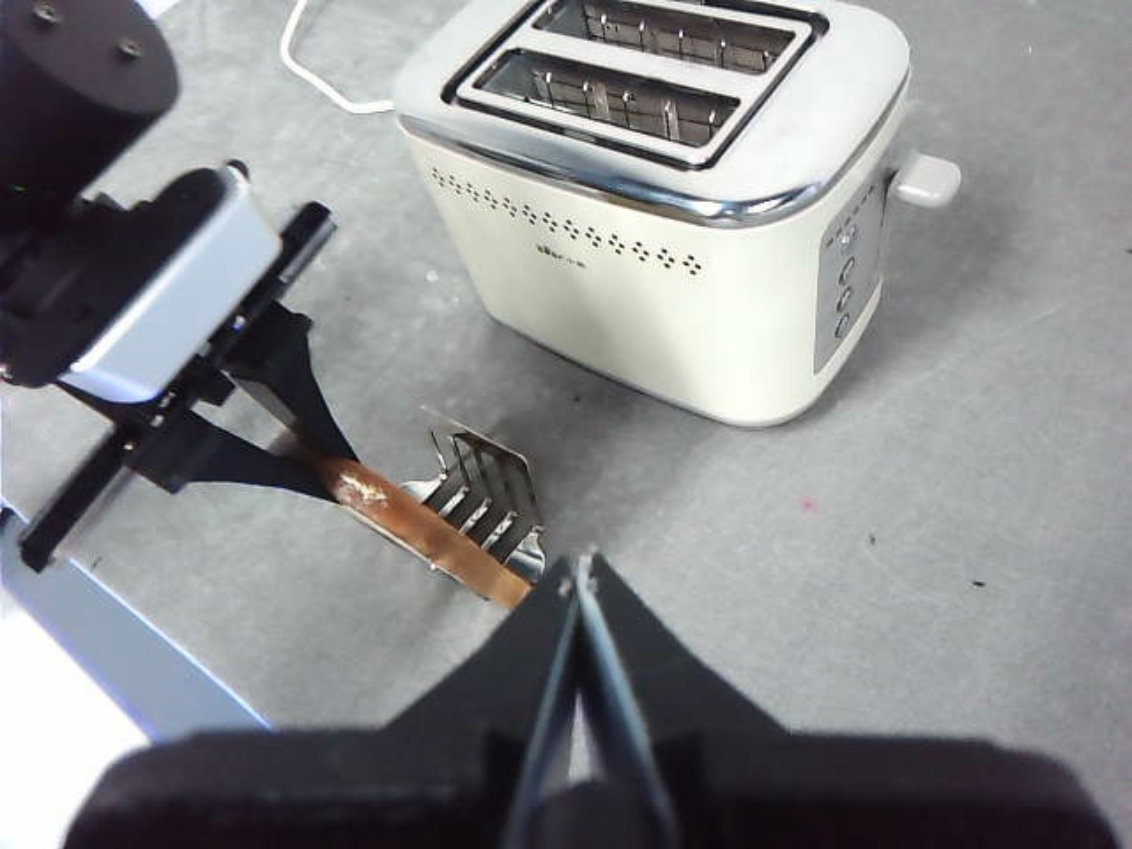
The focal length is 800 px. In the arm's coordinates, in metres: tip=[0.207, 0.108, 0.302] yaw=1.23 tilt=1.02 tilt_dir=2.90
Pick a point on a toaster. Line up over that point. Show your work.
Toaster: at (662, 177)
Where the gripper would land: below the picture
Gap right in the picture: about 0.018 m
Gap up in the picture: about 0.239 m
Picture right, in the arm's axes = (cos(yaw), sin(yaw)) = (cos(1.23), sin(1.23)) = (0.334, 0.942)
Picture up, in the arm's axes = (-sin(yaw), cos(yaw)) = (-0.942, 0.334)
Move = gap right * picture right + gap up * picture up = 0.018 * (0.334, 0.942) + 0.239 * (-0.942, 0.334) = (-0.219, 0.097) m
Goal = tip + move = (0.207, 0.108) + (-0.219, 0.097) = (-0.012, 0.205) m
Distance to move = sqrt((-0.219)^2 + 0.097^2) = 0.240 m
Lined up before moving (within 0.02 m)? 0.240 >= 0.02, so no
